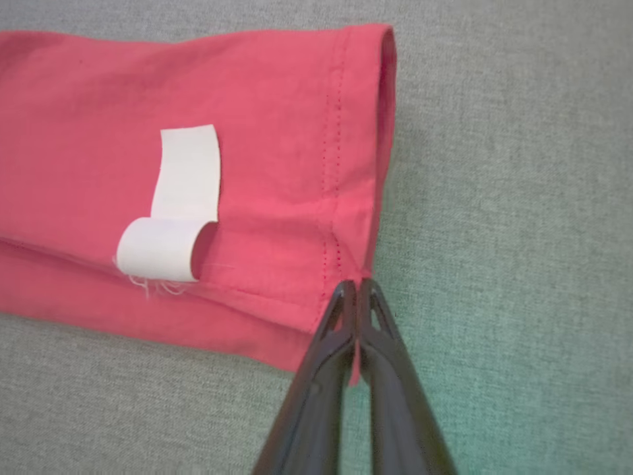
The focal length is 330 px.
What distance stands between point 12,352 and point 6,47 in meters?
0.146

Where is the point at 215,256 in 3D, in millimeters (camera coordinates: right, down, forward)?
(-37, 8, 126)

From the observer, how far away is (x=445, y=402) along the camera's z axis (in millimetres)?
112

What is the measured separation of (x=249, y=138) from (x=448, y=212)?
8.5cm

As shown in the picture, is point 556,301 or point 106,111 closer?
point 556,301

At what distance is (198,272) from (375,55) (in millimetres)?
100

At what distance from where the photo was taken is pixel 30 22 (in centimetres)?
19.9

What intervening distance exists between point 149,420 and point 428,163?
154mm

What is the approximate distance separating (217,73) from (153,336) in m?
0.111

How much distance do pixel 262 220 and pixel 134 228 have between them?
45mm

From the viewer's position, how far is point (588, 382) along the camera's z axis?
0.106 meters

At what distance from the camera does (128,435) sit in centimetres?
12.9

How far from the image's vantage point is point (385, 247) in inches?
5.10

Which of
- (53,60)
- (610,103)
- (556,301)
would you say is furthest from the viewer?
(53,60)

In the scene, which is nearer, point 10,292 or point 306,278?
point 306,278

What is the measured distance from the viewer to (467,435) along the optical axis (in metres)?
0.108

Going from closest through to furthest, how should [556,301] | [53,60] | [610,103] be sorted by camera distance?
1. [556,301]
2. [610,103]
3. [53,60]

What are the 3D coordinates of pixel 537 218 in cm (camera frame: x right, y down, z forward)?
(9.0, -0.8, 12.4)

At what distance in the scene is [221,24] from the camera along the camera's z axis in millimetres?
174

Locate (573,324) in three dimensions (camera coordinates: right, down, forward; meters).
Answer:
(0.099, 0.033, 0.112)

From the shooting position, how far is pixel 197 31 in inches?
6.88

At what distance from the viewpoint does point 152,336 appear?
133 mm
